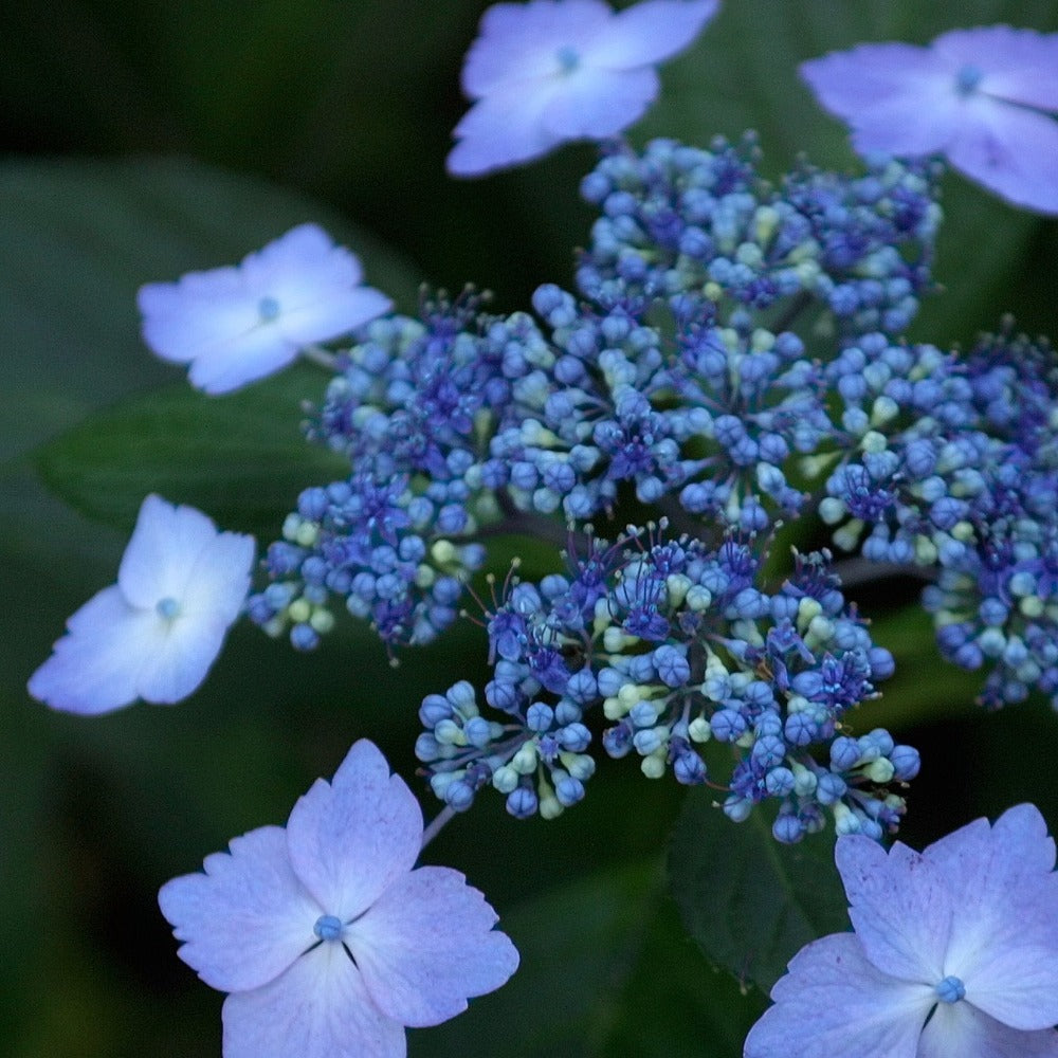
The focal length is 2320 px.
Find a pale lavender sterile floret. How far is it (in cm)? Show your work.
Pixel: (258, 309)
Edges: (148, 345), (362, 277)
Span in the image = √((362 - 148)² + (345 - 277)²) = 225 px
True span ≈ 2.6 cm
Distance = focal length × true span / span in the image = 2320 × 2.6 / 225 = 26.8 cm
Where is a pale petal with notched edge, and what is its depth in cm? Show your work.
Pixel: (431, 947)
Edges: (357, 962), (505, 934)
Span in the image = √((505 - 357)² + (962 - 934)²) = 151 px
True span ≈ 1.4 cm
Distance = focal length × true span / span in the image = 2320 × 1.4 / 151 = 21.5 cm
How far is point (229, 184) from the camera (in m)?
0.345
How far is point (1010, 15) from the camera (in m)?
0.313
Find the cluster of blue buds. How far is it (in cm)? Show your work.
Pixel: (674, 689)
Edges: (429, 697), (873, 693)
Span in the image = √((873 - 429)² + (697 - 693)²) = 444 px
True span ≈ 4.2 cm
Distance = focal length × true span / span in the image = 2320 × 4.2 / 444 = 21.9 cm
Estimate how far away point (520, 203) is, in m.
0.354
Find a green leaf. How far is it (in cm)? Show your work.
Pixel: (194, 454)
Edges: (37, 469), (344, 458)
Span in the image = √((344 - 37)² + (469 - 458)²) = 307 px
True span ≈ 3.6 cm
Distance = focal length × true span / span in the image = 2320 × 3.6 / 307 = 27.2 cm
